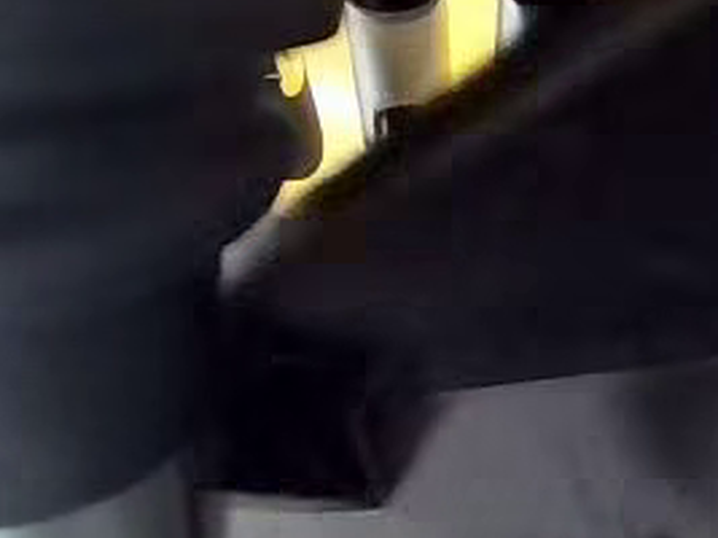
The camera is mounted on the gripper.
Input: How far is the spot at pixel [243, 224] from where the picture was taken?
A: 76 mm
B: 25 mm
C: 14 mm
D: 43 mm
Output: A
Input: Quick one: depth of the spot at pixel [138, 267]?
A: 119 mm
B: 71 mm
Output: B
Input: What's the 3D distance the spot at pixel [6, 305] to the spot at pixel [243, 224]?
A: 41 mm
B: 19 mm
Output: B
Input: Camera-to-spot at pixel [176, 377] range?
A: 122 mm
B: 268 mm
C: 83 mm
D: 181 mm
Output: C
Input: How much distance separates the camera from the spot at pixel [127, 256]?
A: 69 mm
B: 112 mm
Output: A
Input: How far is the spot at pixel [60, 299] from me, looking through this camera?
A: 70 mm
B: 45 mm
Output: A
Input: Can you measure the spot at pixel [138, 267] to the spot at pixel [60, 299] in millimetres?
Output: 6 mm
